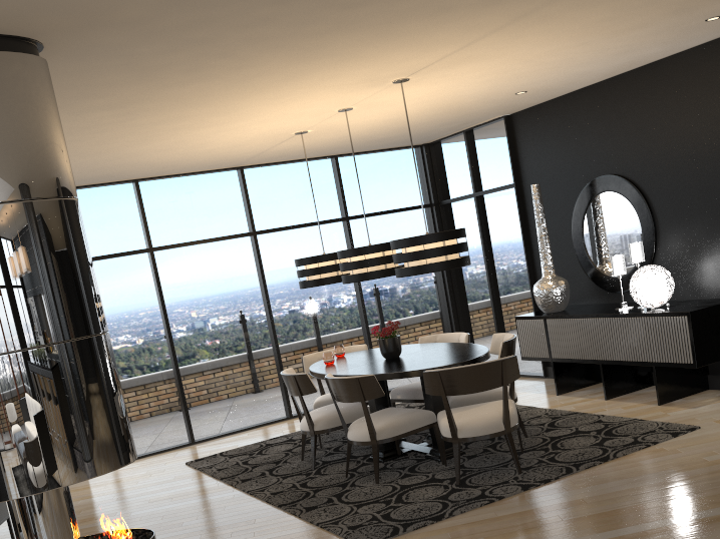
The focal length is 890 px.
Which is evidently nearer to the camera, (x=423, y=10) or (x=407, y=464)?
(x=423, y=10)

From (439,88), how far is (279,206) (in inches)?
130

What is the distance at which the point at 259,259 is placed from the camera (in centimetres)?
955

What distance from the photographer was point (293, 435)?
852 centimetres

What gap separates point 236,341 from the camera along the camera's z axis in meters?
9.43

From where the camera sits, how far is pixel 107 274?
8927 millimetres

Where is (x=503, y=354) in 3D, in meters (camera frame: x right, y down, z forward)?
(1.08, 0.63, 6.58)

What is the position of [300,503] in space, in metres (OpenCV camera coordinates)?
(-0.42, 1.61, 6.00)

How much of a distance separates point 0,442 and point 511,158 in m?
6.56

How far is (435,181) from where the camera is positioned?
10454mm

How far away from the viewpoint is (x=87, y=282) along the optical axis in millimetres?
3909

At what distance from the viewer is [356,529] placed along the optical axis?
518cm

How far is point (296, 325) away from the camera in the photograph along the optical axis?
31.9 feet

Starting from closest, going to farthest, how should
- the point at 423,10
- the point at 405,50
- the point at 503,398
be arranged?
the point at 423,10 < the point at 405,50 < the point at 503,398

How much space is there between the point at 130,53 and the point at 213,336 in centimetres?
525

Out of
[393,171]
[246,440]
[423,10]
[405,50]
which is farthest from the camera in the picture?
[393,171]

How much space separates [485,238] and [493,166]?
81 cm

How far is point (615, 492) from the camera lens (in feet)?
16.4

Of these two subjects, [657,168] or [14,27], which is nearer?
[14,27]

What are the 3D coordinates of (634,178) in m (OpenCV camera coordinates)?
(2.38, -0.78, 7.74)

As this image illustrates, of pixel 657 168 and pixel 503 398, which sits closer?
pixel 503 398

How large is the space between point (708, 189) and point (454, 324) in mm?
4015

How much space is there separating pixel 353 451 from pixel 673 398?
105 inches
